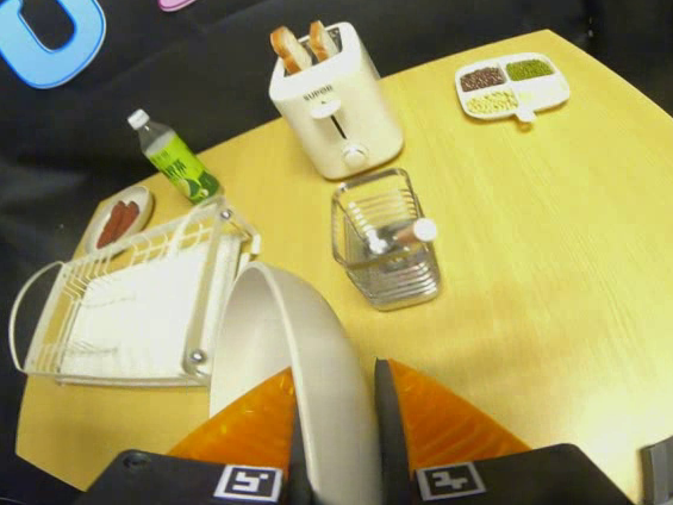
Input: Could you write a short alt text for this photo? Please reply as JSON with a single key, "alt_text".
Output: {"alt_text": "A robot gripper with orange fingers holds a white dish above a wooden table set with household items."}
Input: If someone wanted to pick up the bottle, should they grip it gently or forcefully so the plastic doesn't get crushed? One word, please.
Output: Gently
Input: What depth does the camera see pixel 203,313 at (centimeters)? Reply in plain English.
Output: The depth is 34.2 cm.
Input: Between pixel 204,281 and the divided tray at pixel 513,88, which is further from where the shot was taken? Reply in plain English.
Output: The divided tray at pixel 513,88 is the farther one.
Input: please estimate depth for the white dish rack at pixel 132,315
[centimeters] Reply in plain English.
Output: It's roughly 50.0 cm from the lens.
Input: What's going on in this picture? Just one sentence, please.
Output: A gripper with orange fingers is holding a white piece of dishware over a light wooden table where a toaster with bread, a bottle, a dish rack, a wire basket and a few dishes of food are laid out.
